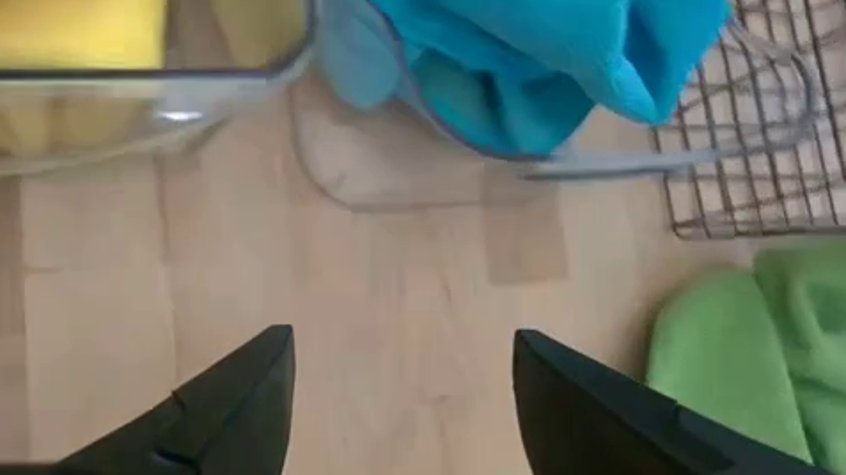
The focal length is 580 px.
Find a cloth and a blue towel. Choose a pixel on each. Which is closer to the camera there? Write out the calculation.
Cloth: pixel (783, 337), depth: about 26.8 cm
Blue towel: pixel (541, 34), depth: about 18.3 cm
Comparison: 18.3 < 26.8
Answer: blue towel
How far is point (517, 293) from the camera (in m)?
0.27
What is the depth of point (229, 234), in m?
0.22
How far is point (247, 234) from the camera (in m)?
0.22
